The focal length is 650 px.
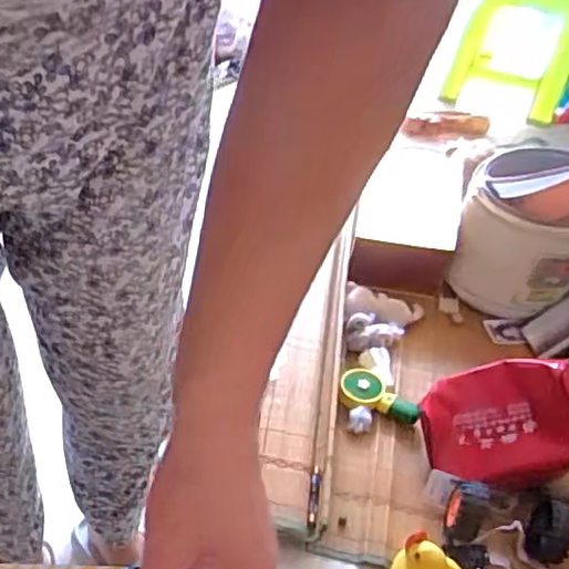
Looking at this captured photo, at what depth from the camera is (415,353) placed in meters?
1.359

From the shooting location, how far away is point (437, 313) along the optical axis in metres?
1.478

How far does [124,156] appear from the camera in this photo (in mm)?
501

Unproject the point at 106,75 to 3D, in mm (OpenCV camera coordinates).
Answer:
(-114, -126, 432)

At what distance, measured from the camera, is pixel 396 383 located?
1253 mm

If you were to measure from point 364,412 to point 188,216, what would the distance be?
694 millimetres

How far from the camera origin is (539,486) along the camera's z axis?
1.099 metres

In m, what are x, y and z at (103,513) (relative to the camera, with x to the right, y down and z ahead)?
(-0.233, 0.295, 0.791)

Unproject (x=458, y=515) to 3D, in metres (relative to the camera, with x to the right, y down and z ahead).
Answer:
(0.255, 0.349, 1.013)

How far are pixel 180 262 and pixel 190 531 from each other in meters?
0.360

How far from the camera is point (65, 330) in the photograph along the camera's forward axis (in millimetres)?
568

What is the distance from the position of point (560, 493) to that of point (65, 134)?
0.974m

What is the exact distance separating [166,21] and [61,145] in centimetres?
9.8

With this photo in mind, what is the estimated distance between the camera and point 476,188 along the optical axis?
1409mm

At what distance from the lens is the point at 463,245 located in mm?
1354

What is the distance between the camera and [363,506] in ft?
3.485
